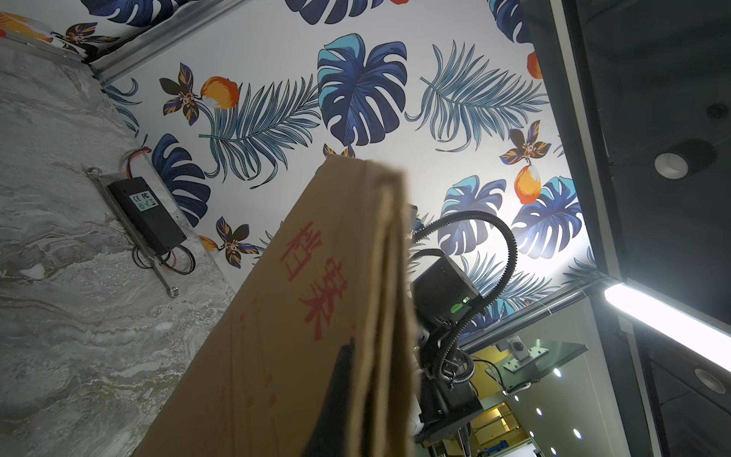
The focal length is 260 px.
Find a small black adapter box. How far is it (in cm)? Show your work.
Location: (148, 214)
Opposite edges: (132, 223), (160, 202)
Span in pixels = sqrt((160 - 132)**2 + (223 - 202)**2) = 35 px
True span ~ 6.1 cm
Distance from the camera = focal length * true span / span in pixels = 260 * 6.1 / 35 = 45.3 cm
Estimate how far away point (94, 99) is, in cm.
50.0
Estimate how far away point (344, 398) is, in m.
0.07
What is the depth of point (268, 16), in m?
0.59
